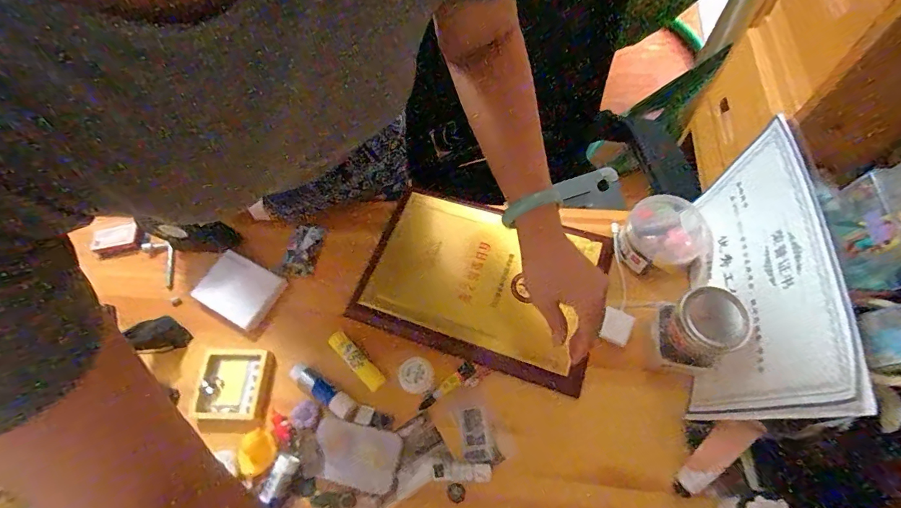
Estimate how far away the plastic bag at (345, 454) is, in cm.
50.5
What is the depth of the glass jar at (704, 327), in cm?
47.0
